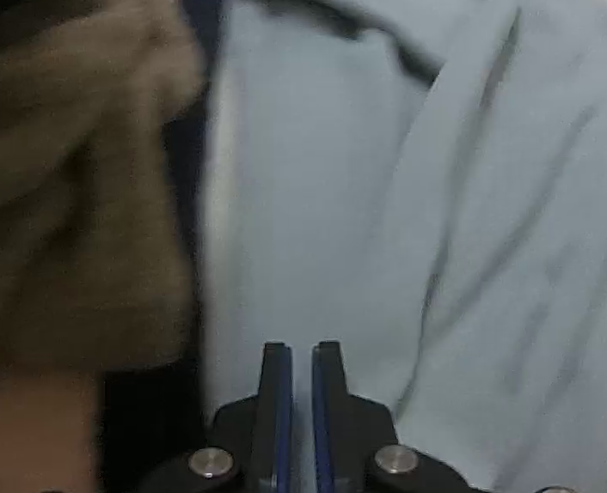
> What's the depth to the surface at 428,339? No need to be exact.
15 cm
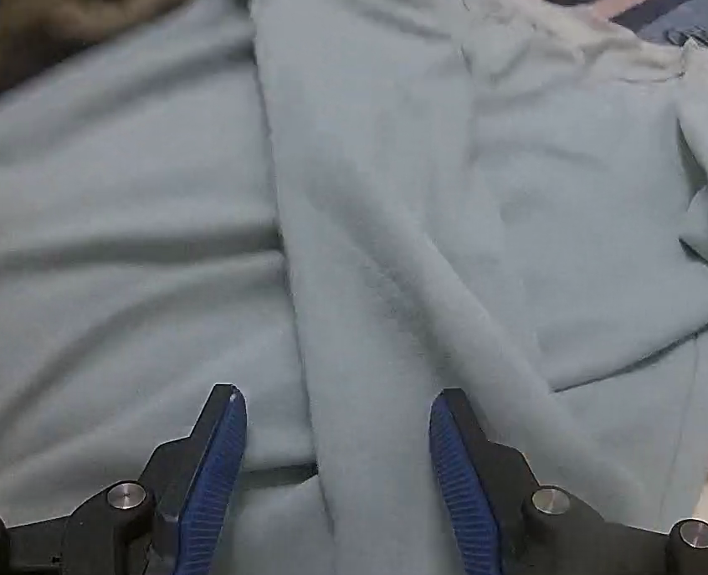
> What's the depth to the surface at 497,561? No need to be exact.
7 cm
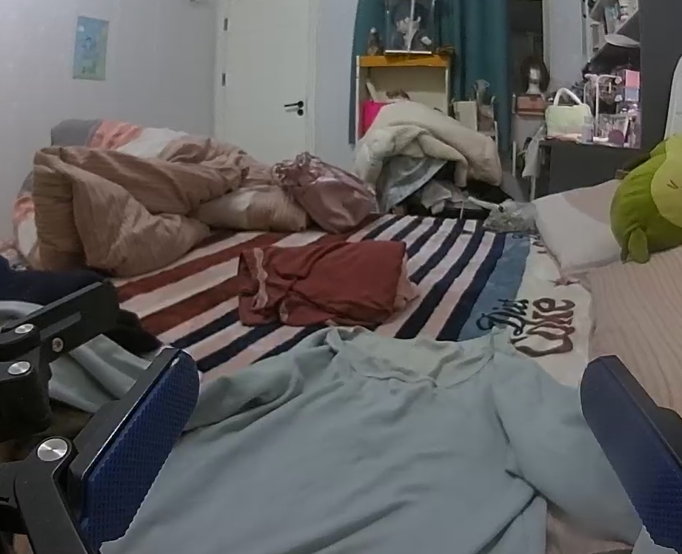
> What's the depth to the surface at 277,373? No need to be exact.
50 cm
